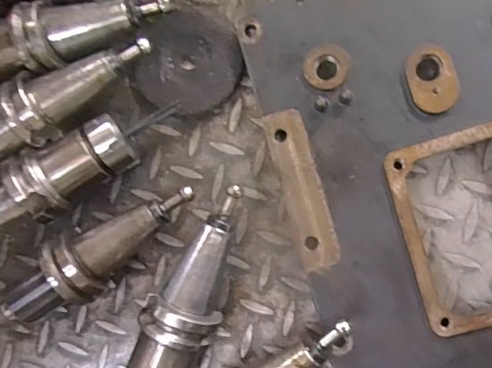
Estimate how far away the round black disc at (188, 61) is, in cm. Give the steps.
Edges: (133, 66), (244, 66)
Physical size ≈ 9.5 cm
Size in the image = 244 - 133 = 111 px
Focal length ≈ 500 px
Distance = focal length · physical size / size in the image = 500 · 9.5 / 111 = 42.8 cm
